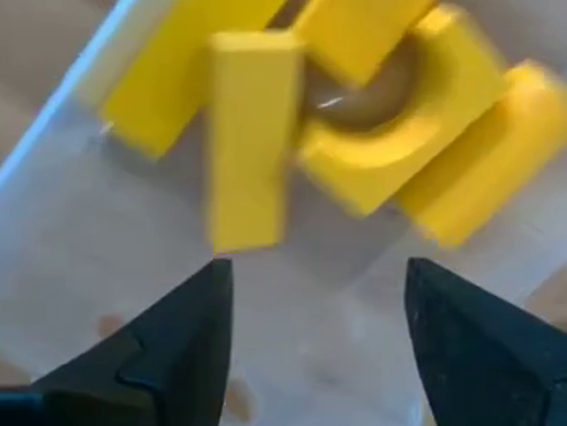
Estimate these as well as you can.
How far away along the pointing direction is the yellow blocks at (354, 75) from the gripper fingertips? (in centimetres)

7.1

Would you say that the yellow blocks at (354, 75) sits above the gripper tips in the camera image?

yes

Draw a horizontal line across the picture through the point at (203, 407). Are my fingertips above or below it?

above

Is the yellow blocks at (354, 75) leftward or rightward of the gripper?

right

